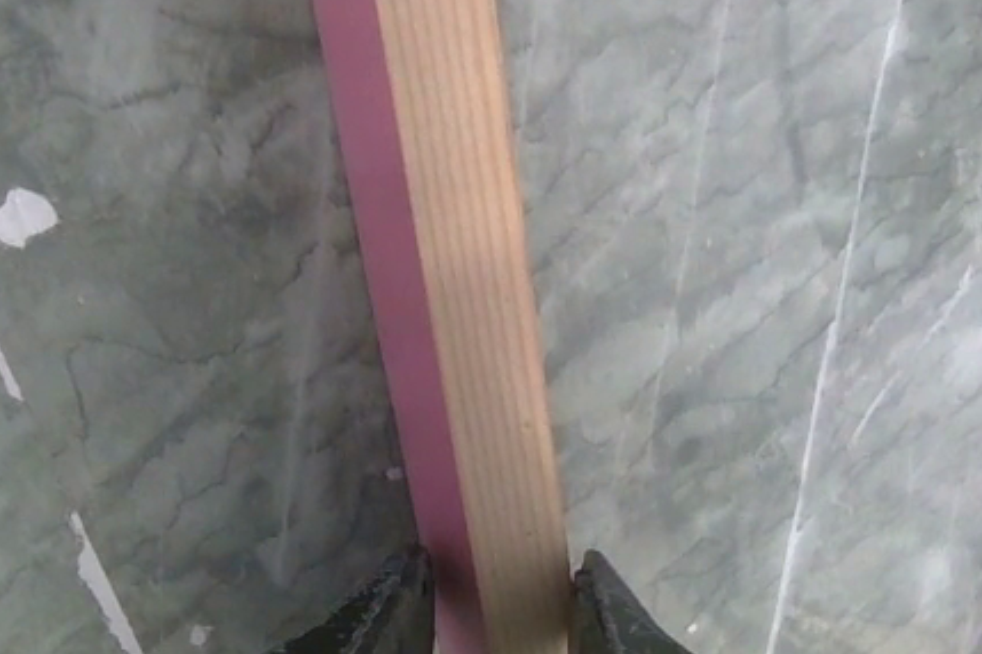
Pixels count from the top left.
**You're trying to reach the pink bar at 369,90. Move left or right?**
left

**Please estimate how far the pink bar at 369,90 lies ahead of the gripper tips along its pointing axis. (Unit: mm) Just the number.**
30

